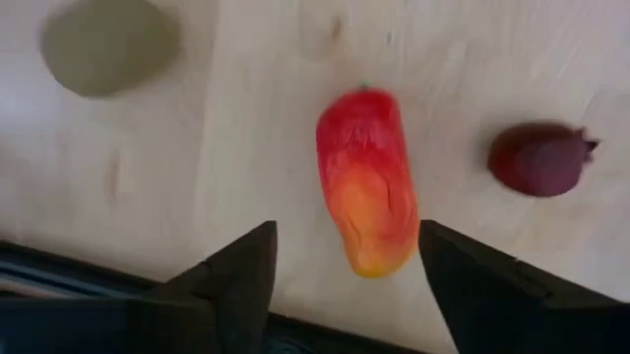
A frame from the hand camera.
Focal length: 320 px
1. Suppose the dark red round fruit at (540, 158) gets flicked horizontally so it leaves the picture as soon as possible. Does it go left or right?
right
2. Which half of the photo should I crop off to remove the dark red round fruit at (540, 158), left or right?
right
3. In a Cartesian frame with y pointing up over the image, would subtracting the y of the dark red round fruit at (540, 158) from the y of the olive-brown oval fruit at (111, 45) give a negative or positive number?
positive
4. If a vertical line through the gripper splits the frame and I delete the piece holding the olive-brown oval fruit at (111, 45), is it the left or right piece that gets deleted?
left
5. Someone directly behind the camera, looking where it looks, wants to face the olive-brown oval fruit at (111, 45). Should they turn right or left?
left
